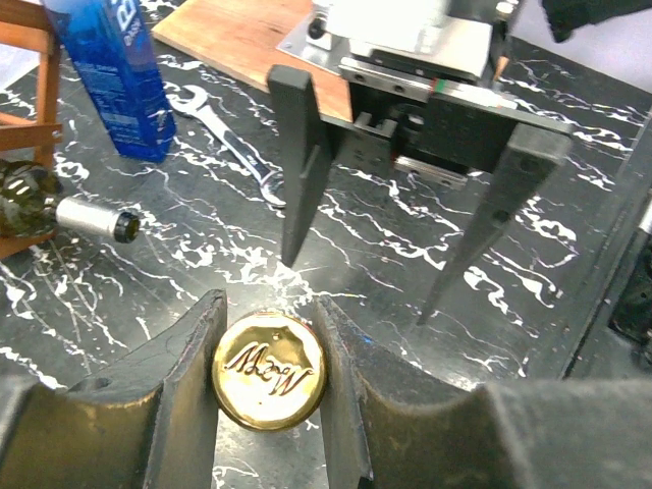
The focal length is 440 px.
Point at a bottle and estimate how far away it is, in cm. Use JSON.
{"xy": [99, 28], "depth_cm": 37.1}
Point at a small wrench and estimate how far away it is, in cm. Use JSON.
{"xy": [193, 107], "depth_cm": 56.2}
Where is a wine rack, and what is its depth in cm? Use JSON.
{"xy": [9, 22], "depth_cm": 36.0}
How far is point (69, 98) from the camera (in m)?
0.578
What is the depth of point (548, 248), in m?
0.472
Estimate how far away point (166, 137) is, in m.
0.523
